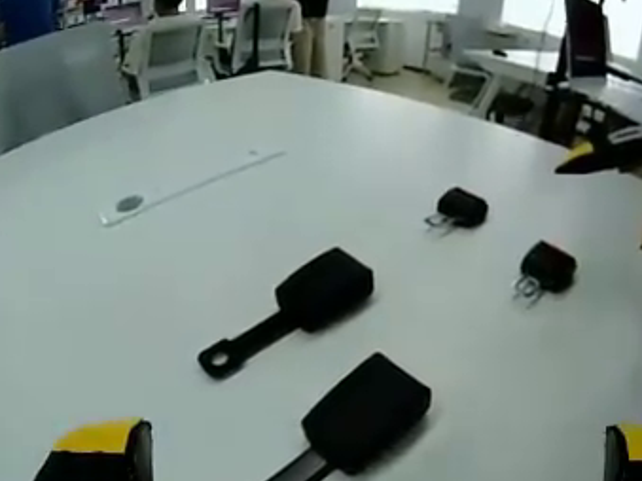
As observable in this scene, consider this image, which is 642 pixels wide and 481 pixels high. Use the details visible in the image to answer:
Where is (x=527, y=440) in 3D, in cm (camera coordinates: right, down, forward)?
(13.6, 13.9, 22.2)

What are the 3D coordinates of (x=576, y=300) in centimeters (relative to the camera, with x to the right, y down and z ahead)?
(24.6, 6.0, 32.9)

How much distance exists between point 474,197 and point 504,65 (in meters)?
1.834

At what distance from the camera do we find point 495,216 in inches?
18.02

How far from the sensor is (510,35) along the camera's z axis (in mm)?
3484

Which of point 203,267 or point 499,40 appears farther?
point 499,40

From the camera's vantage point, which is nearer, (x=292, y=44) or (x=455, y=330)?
(x=455, y=330)

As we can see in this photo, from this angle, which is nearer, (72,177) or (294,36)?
(72,177)

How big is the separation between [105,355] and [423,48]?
4.937 m

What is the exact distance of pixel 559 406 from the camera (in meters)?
0.240

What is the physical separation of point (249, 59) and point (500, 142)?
2443 mm

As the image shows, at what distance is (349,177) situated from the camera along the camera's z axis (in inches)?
21.44

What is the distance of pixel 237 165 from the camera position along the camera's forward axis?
58.5 centimetres

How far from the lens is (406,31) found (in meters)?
4.355

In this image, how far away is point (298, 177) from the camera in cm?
54.5

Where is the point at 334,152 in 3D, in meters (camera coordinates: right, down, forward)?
(0.019, -0.138, 0.617)

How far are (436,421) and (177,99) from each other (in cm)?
96.0

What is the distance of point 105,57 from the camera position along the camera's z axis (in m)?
0.933

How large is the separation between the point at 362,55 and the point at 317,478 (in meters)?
4.929

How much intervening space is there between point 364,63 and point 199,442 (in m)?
4.910

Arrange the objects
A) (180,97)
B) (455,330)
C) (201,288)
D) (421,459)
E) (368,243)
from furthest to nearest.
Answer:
(180,97) → (368,243) → (201,288) → (455,330) → (421,459)

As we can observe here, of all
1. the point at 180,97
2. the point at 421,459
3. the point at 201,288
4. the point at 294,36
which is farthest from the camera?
the point at 294,36

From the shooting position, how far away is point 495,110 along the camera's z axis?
2.183 meters
